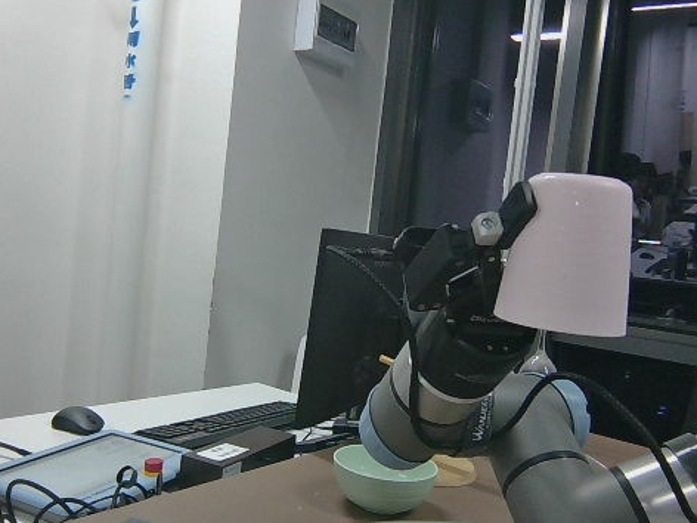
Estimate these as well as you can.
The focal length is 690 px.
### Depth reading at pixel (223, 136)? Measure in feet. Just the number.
8.2

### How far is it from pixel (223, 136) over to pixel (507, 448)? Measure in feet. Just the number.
6.9

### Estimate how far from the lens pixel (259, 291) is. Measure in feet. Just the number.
8.9

